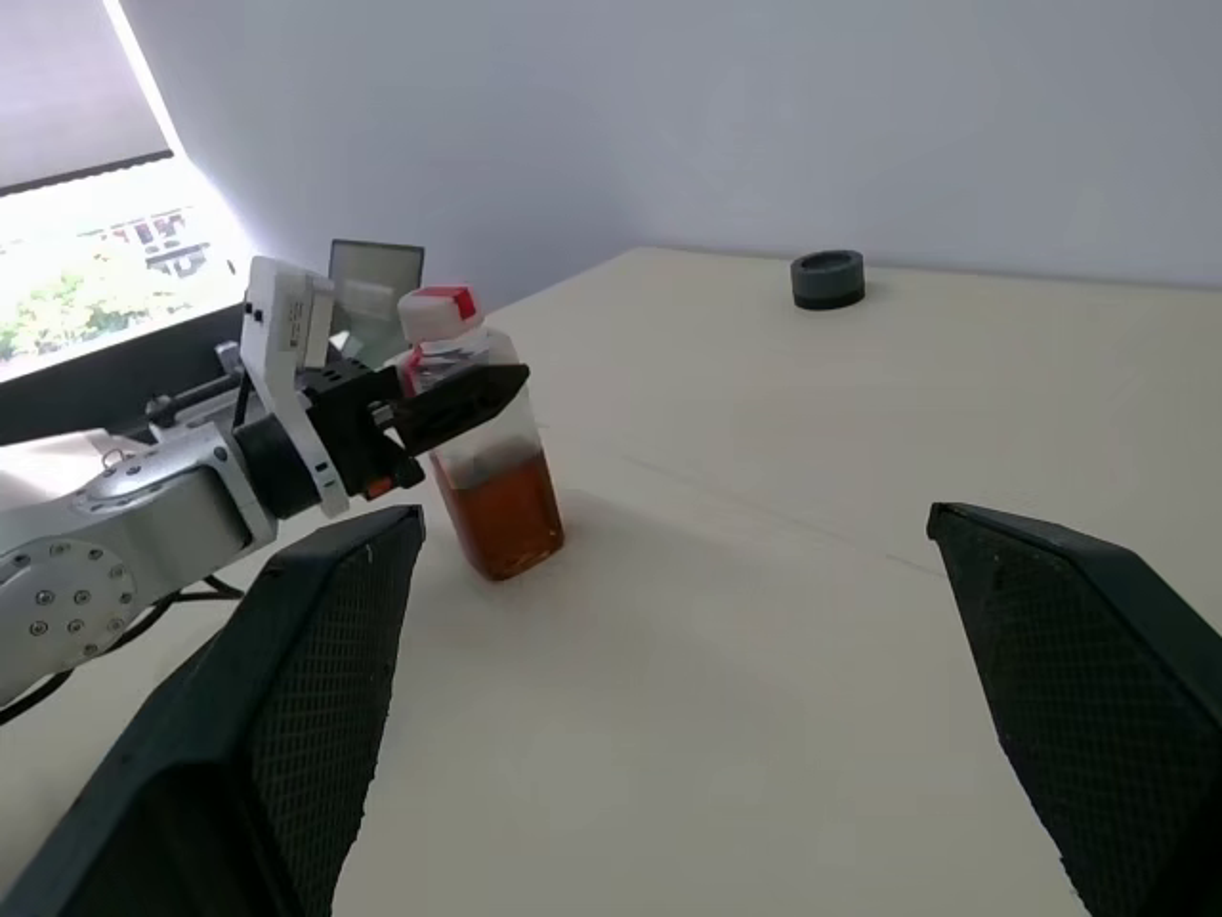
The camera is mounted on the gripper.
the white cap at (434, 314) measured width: 0.027 metres
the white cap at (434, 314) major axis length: 0.038 metres
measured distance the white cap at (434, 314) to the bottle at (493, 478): 0.091 metres
